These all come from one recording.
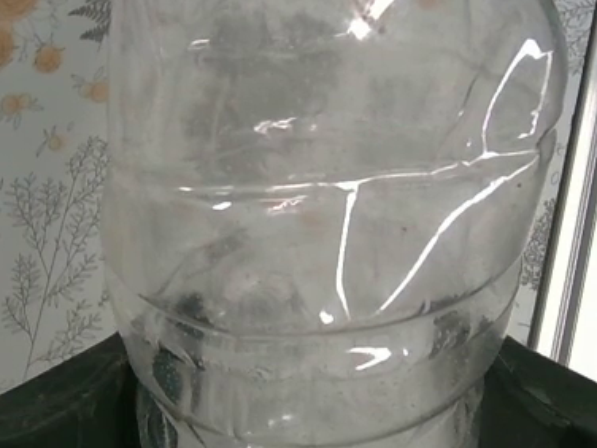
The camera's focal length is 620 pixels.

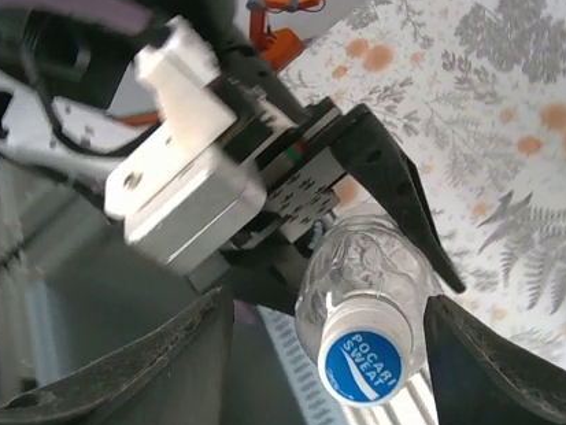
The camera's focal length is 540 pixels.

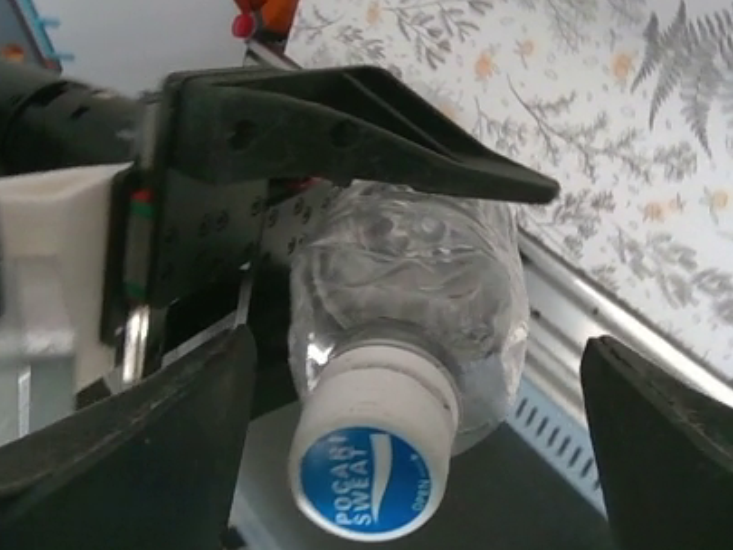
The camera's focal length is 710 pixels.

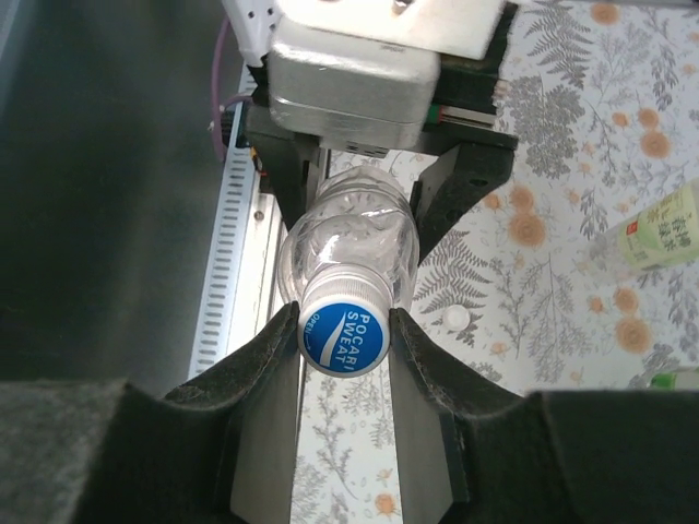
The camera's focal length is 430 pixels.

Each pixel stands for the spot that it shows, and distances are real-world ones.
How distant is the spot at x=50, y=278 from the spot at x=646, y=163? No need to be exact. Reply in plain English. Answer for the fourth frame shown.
About 769 mm apart.
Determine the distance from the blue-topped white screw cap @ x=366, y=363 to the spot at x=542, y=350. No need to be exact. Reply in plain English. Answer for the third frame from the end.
Straight line: 352 mm.
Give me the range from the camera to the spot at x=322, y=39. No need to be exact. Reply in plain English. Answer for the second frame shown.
The camera is 749 mm from the spot at x=322, y=39.
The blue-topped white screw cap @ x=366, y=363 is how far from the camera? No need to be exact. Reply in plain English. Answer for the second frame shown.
I'd estimate 165 mm.
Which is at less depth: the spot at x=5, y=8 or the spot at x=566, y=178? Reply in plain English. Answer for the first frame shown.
Should be the spot at x=566, y=178.
